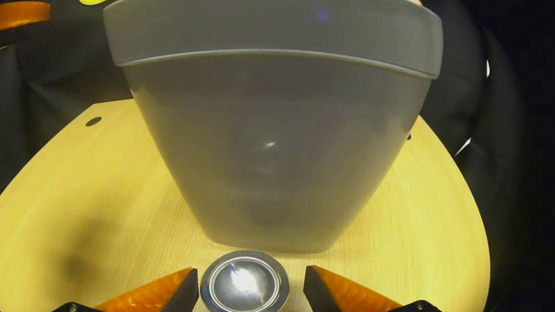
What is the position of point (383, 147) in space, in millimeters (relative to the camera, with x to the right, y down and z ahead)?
(61, -7, 117)

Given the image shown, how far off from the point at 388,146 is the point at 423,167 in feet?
1.221

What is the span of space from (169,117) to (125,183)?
28.3 centimetres

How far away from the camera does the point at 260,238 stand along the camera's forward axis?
20.8cm

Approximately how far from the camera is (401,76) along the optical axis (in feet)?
0.274

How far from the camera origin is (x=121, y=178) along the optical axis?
308 mm

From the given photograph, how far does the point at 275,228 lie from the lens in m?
0.189

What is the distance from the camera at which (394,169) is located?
1.264ft

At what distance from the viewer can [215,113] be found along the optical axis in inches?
4.12

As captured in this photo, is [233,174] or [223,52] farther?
[233,174]

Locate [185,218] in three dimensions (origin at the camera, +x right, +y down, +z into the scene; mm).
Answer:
(-122, 93, 262)

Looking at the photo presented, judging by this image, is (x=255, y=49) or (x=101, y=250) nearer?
(x=255, y=49)

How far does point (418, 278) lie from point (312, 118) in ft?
0.945

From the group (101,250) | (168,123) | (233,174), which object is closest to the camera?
(168,123)

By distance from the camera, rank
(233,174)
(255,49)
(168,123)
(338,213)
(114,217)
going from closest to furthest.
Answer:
(255,49) < (168,123) < (233,174) < (338,213) < (114,217)

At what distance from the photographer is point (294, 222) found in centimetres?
17.7

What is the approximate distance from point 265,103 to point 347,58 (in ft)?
0.146

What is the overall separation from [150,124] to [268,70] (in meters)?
0.080

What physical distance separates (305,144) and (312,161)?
1.5cm

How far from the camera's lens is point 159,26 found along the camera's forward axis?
0.230ft

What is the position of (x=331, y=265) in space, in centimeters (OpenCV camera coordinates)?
(6.9, 14.6, 22.8)

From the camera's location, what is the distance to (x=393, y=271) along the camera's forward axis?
0.718 ft

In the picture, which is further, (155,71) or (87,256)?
(87,256)
